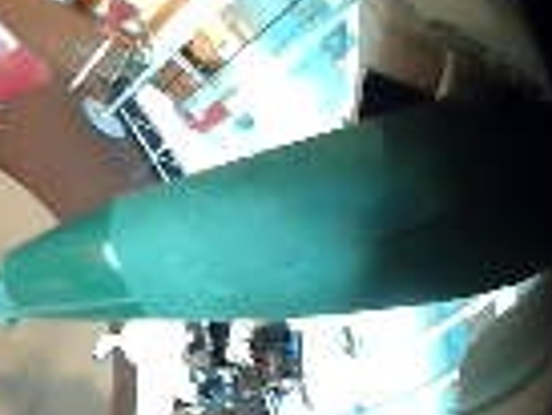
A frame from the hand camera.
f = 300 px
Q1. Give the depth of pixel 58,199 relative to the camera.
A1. 1.6 m

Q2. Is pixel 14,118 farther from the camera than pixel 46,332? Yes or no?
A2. yes

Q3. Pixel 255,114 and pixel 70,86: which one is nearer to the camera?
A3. pixel 70,86

